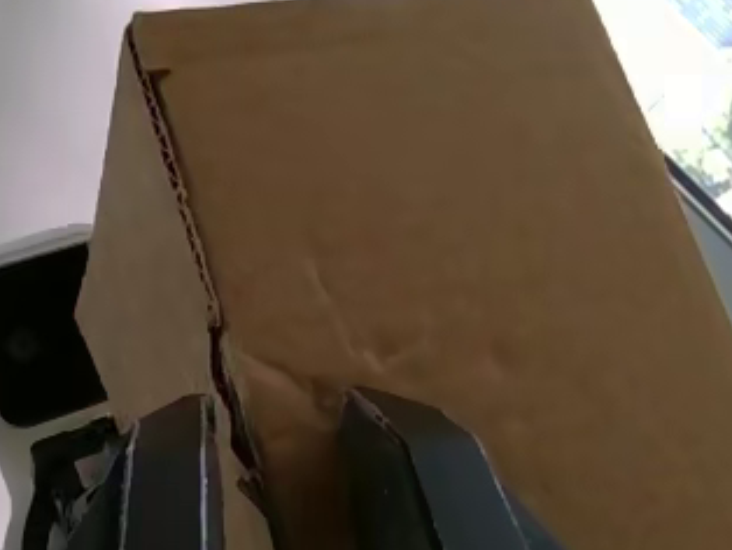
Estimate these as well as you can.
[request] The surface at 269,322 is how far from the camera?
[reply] 0.104 meters
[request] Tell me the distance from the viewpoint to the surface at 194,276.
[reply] 0.106 meters
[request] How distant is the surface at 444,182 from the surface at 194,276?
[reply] 0.034 meters
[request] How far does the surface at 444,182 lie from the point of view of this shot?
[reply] 0.118 meters
